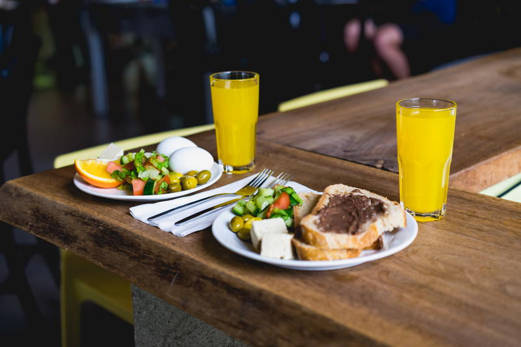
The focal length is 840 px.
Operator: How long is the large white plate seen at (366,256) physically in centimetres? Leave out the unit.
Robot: 22.3
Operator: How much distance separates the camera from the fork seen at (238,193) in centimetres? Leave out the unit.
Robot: 114.8
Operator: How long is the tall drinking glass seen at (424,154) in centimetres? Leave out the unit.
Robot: 15.6
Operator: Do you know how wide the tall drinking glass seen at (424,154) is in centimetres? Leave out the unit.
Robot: 6.7
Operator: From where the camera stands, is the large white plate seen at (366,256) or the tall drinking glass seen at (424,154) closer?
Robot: large white plate
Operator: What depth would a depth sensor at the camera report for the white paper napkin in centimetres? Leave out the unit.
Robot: 107.9
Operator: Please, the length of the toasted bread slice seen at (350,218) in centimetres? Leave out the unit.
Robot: 12.0
